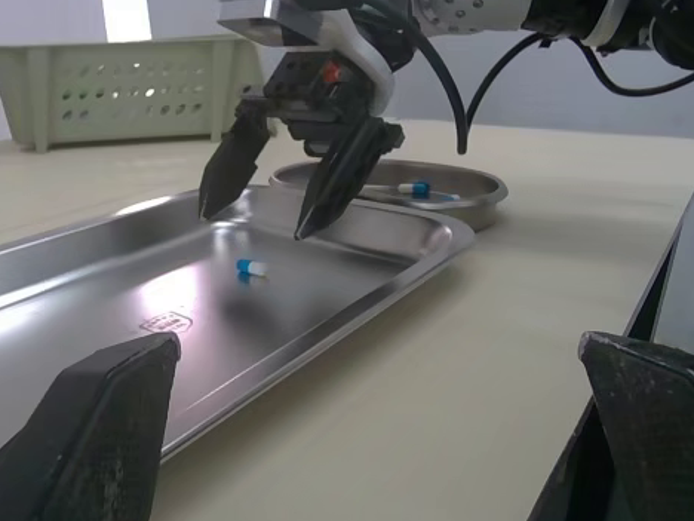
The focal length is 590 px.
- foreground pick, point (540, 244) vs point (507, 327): point (507, 327)
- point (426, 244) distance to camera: 32.9 cm
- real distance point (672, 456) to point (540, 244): 30.0 cm
